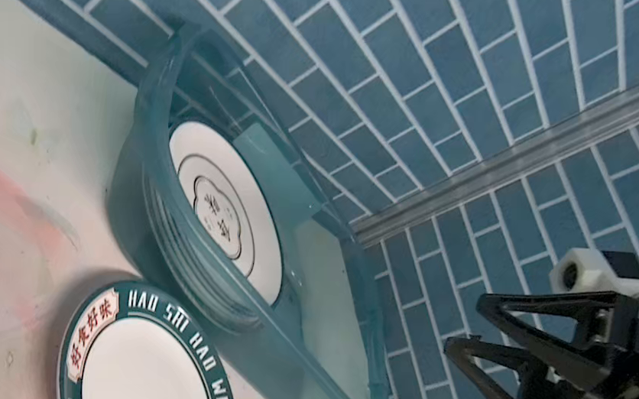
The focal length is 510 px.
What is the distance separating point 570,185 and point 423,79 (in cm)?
29.4

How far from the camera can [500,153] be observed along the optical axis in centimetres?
88.6

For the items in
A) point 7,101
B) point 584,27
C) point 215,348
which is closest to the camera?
point 7,101

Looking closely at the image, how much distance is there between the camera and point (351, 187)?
0.848m

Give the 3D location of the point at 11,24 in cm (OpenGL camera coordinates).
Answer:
(-23.4, 12.7, -38.6)

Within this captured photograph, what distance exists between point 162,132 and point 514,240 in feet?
2.080

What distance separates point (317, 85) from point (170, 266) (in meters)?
0.310

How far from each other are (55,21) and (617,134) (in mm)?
725

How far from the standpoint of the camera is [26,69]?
0.379m

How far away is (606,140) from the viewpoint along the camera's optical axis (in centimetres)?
85.5

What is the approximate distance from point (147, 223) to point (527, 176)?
0.633 m

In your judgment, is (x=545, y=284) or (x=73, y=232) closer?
(x=73, y=232)

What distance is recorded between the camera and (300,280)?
0.669 m

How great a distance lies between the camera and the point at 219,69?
53.4cm

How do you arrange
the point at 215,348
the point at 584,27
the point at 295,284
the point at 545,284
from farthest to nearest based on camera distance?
the point at 545,284 → the point at 584,27 → the point at 295,284 → the point at 215,348

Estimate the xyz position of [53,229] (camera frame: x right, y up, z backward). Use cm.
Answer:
(-18.4, -1.6, -33.4)

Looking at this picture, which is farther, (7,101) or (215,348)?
(215,348)

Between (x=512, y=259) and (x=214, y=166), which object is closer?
(x=214, y=166)

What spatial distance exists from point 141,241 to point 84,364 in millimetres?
125

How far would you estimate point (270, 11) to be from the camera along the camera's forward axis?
0.541m

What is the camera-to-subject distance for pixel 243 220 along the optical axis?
525 mm

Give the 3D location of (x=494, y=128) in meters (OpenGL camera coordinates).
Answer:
(0.218, 0.074, -0.827)

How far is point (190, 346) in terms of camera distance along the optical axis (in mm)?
399
